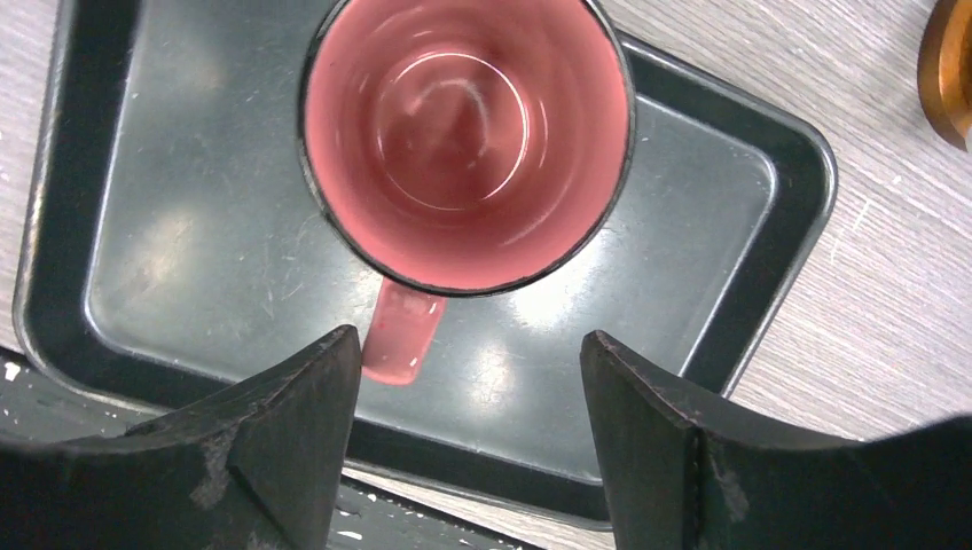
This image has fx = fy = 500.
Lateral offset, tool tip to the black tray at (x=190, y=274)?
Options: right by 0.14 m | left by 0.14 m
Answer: left by 0.14 m
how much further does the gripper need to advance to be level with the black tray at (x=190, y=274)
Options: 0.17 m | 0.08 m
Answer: 0.08 m
